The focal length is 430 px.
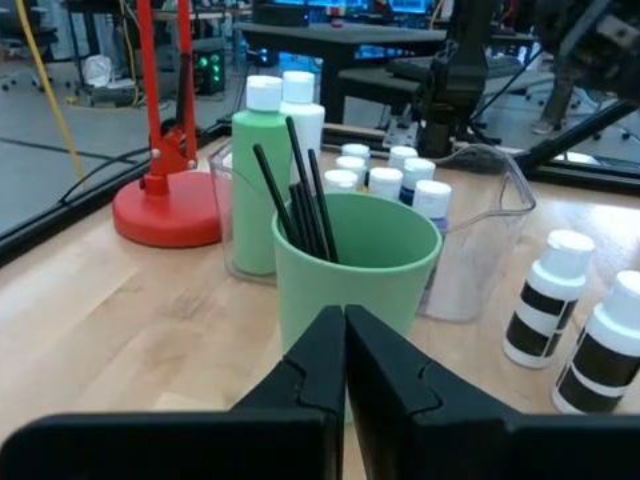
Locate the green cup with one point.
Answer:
(358, 267)

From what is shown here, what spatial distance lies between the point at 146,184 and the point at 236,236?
5.99 inches

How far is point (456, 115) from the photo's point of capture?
67.4 centimetres

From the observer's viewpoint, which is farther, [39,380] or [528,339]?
[528,339]

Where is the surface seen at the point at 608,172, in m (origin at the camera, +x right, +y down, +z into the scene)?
(0.441, -0.103, 0.676)

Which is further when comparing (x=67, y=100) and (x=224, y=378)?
(x=67, y=100)

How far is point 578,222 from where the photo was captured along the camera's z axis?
1.818 ft

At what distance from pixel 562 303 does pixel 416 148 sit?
466 millimetres

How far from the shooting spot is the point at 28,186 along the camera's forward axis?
2427mm

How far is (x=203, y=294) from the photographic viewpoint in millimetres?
364

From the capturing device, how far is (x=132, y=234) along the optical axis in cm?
42.2

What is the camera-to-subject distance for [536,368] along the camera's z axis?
320 mm

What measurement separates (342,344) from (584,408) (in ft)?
0.866

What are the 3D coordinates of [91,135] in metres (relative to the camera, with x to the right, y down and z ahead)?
(-1.791, -0.820, 3.297)

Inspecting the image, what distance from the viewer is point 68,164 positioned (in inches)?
108.46

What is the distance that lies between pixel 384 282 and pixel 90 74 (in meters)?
4.743

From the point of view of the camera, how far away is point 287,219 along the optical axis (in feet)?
0.756

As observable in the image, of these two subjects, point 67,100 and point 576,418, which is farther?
point 67,100
